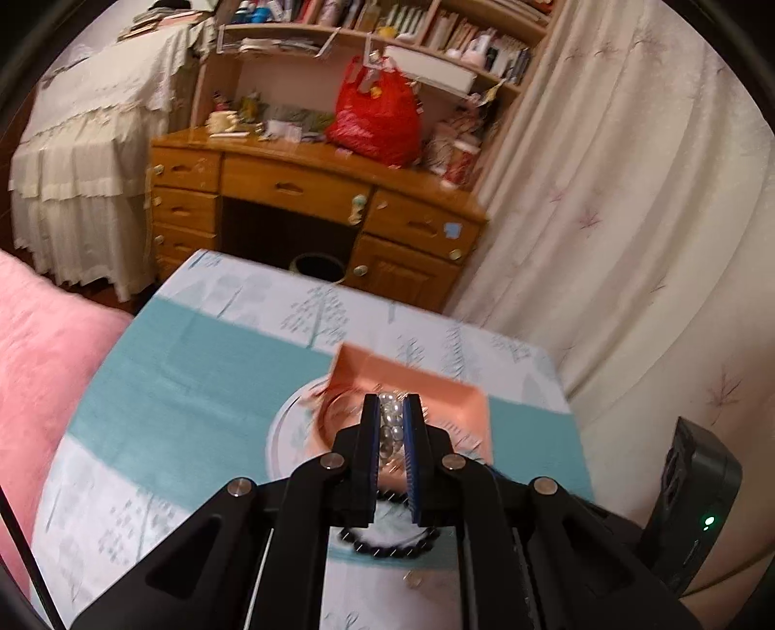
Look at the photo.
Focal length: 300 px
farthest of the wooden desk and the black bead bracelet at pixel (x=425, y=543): wooden desk
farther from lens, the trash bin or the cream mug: trash bin
